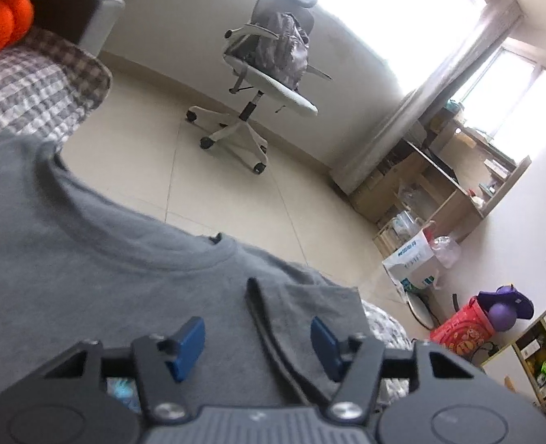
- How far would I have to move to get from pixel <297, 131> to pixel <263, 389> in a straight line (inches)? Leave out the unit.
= 93
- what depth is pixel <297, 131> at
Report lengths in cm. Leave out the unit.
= 237
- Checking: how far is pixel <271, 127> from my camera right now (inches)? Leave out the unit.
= 91
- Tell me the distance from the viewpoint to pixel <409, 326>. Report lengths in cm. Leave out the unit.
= 151
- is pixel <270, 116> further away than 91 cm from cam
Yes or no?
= yes
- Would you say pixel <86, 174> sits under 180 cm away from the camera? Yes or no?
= yes
